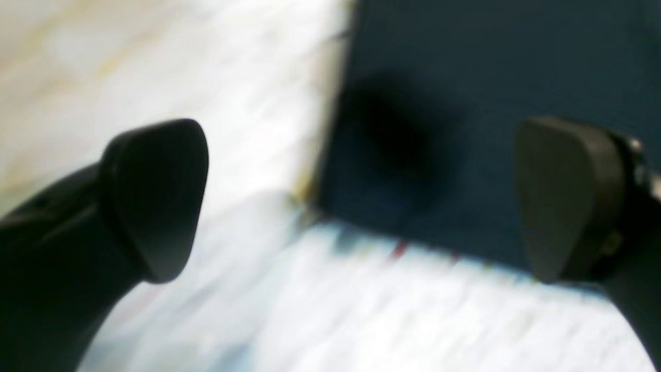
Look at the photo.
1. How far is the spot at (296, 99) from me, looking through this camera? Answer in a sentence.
The spot at (296, 99) is at a depth of 0.192 metres.
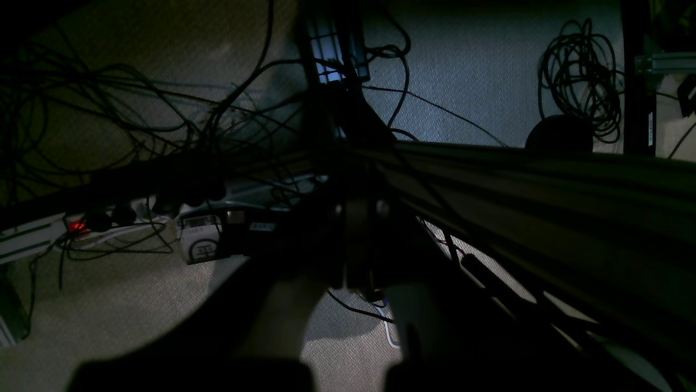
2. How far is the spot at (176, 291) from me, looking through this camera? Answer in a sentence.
The spot at (176, 291) is at a depth of 0.675 metres.
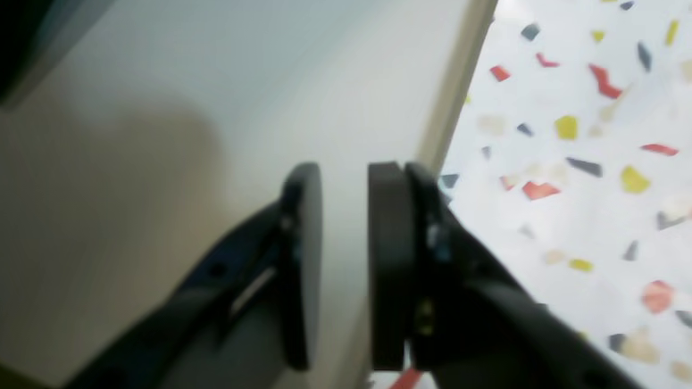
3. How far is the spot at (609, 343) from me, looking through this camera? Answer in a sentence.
The spot at (609, 343) is at a depth of 0.197 metres.
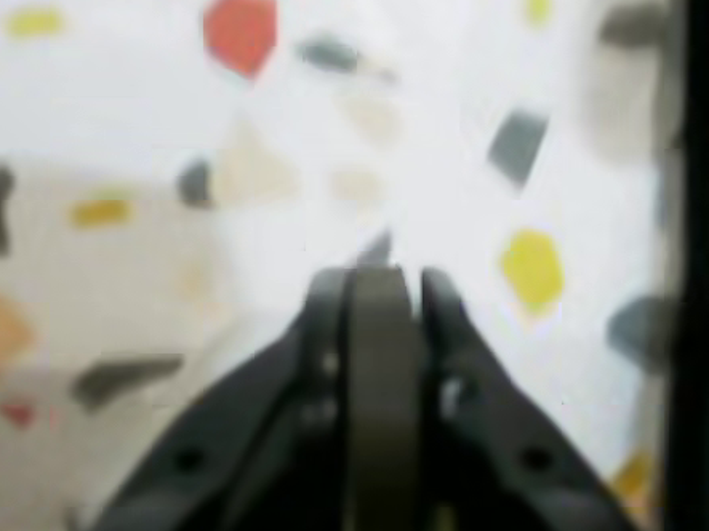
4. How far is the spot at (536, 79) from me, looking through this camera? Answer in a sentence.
The spot at (536, 79) is at a depth of 0.140 metres.
